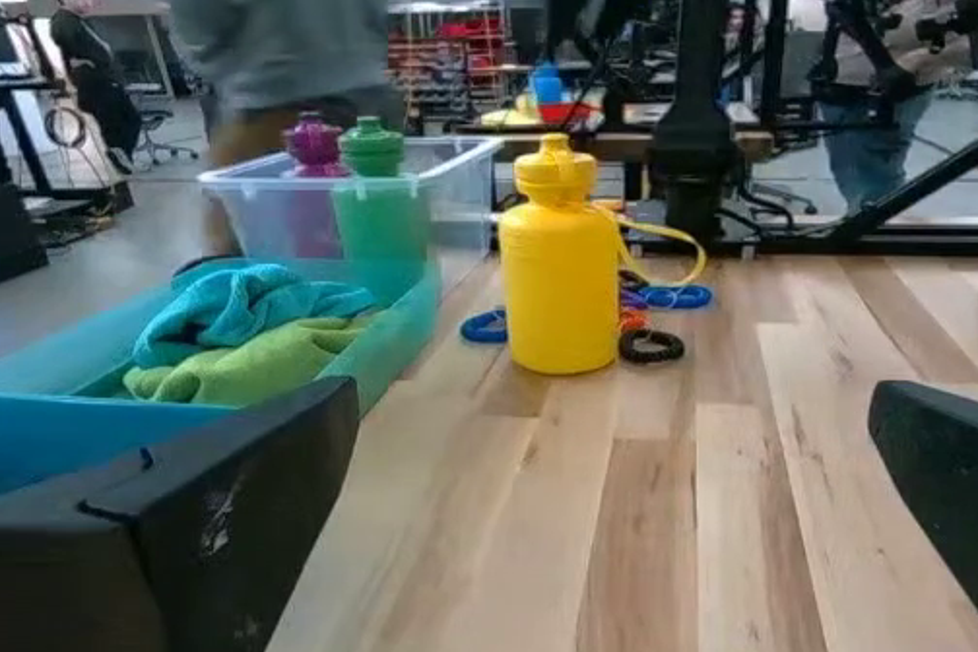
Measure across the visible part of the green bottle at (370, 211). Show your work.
Real span ~ 8.7 cm
Endpoints: (336, 218), (426, 200)
Span in the image = sqrt((426 - 336)**2 + (218 - 200)**2) = 92 px
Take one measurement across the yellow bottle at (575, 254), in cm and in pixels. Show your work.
Real span ~ 8.8 cm
Endpoints: (501, 254), (618, 254)
Span in the image = 618 - 501 = 117 px
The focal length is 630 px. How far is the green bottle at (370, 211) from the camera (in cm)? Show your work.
Depth = focal length * real span / span in the image = 630 * 8.7 / 92 = 59.6 cm
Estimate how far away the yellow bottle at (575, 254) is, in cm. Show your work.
Depth = focal length * real span / span in the image = 630 * 8.8 / 117 = 47.4 cm
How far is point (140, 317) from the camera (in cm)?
49.9
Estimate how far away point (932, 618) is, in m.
0.28
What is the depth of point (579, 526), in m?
0.34
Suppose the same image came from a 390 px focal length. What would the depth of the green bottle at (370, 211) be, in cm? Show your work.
Depth = focal length * real span / span in the image = 390 * 8.7 / 92 = 36.9 cm
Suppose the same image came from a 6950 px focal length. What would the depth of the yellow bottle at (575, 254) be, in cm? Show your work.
Depth = focal length * real span / span in the image = 6950 * 8.8 / 117 = 522.7 cm
